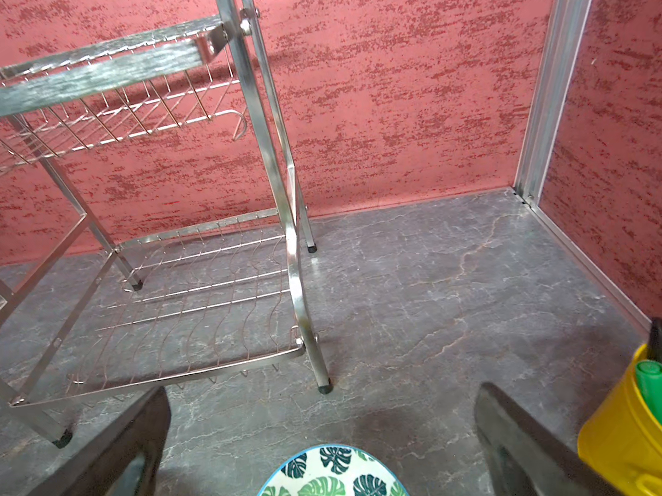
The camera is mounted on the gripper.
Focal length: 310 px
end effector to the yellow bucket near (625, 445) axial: 6.4 centimeters
